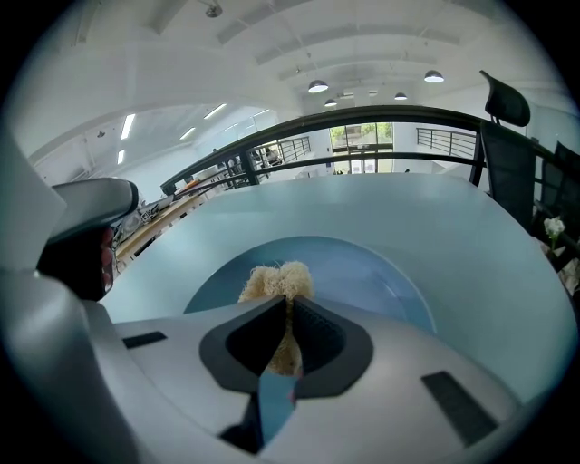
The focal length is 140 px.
Query: Depth-wise, how much farther is pixel (x=389, y=260) than pixel (x=382, y=259)? (Unit: inches)
Result: 1.4in.
Query: Where along the depth axis is pixel (x=393, y=204), counting from the camera? (Unit: inches)
Result: 10.5in.
Query: Depth reading at pixel (x=237, y=236)? (Unit: inches)
Result: 12.4in.
Query: Let me know the depth of pixel (x=300, y=246). (Unit: inches)
Result: 7.5in.
Query: Quick one: depth of pixel (x=299, y=246)? (Unit: inches)
Result: 7.5in.
Query: what is distance of pixel (x=301, y=261) to the camera
(Unit: inches)
Result: 7.3in.
Query: Tell me the distance between pixel (x=382, y=259) and pixel (x=393, y=204). (Unit: inches)
Result: 8.5in.
